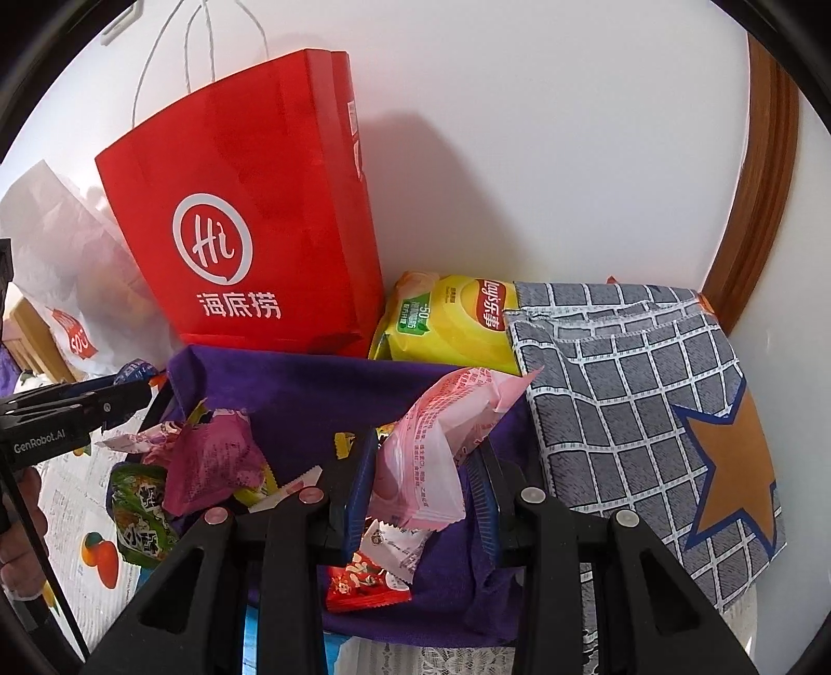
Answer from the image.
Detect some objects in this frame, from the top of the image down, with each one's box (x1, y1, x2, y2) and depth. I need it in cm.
- red paper bag: [96, 50, 384, 357], 17.3 cm
- yellow chip bag: [369, 272, 520, 375], 28.6 cm
- gray plaid fabric bag: [505, 283, 784, 672], 25.5 cm
- purple cloth: [168, 346, 538, 647], 27.1 cm
- yellow chip bag: [334, 423, 395, 460], 24.5 cm
- yellow chip bag: [233, 463, 279, 508], 19.4 cm
- white snack packet: [359, 520, 432, 584], 17.2 cm
- red snack packet: [326, 552, 412, 613], 15.9 cm

